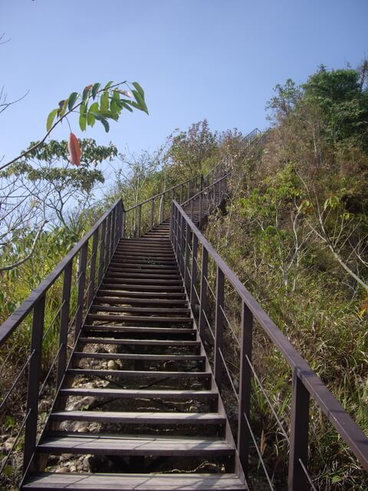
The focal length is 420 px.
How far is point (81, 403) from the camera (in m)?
3.484
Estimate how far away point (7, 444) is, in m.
3.016
